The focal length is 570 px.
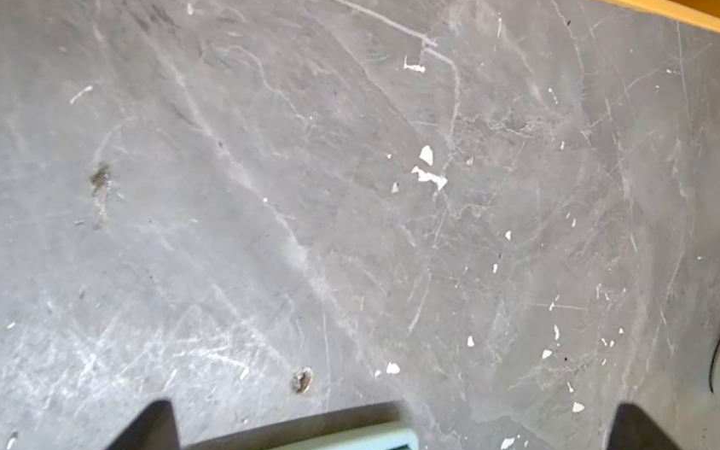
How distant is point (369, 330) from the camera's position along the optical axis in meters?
0.27

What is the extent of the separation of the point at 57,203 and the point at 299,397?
0.411 feet

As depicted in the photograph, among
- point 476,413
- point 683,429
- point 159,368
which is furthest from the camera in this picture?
point 683,429

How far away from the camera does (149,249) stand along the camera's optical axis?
0.631ft

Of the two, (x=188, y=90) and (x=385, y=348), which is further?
(x=385, y=348)

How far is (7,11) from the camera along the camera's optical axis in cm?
14.7

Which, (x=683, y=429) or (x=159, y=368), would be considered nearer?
(x=159, y=368)

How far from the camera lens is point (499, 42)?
0.27 metres

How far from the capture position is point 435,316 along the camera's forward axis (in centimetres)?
29.2

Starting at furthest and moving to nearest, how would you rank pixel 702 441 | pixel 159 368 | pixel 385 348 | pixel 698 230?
pixel 702 441 → pixel 698 230 → pixel 385 348 → pixel 159 368

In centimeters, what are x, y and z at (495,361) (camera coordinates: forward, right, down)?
(33.6, 7.7, 6.8)

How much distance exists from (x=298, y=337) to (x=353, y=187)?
60mm

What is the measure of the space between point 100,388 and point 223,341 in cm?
4.2

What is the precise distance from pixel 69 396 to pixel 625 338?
1.258ft

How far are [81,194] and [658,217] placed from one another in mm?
397

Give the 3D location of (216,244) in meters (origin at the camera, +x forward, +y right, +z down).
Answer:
(0.206, -0.049, 0.005)

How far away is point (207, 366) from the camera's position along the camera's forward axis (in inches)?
8.67

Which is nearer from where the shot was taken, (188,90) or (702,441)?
(188,90)

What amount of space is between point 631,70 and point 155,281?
305mm

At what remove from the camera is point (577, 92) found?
1.042 feet

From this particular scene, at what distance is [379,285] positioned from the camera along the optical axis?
10.31 inches

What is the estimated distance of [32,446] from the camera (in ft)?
0.63

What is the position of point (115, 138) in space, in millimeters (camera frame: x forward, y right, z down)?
(174, -73, -25)
